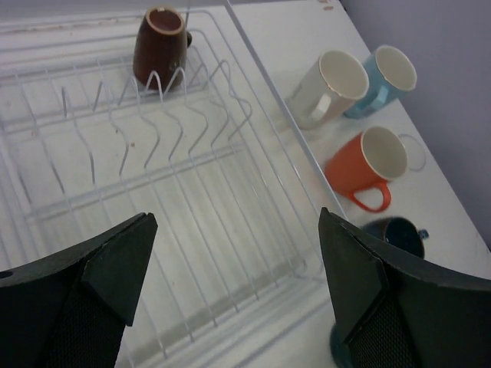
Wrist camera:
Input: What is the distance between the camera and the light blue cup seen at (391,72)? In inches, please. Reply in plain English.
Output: From the lens, the light blue cup seen at (391,72) is about 18.7 inches away.
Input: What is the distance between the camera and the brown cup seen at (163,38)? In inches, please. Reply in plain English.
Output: From the lens, the brown cup seen at (163,38) is about 13.0 inches away.
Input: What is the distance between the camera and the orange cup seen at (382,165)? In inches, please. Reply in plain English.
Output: From the lens, the orange cup seen at (382,165) is about 17.3 inches away.
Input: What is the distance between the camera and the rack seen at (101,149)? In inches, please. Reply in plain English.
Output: From the lens, the rack seen at (101,149) is about 14.5 inches away.
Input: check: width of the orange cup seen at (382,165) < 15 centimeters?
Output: yes
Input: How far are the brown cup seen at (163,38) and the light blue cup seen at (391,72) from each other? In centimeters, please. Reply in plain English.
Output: The 3D distance between the brown cup seen at (163,38) and the light blue cup seen at (391,72) comes to 35.6 centimeters.
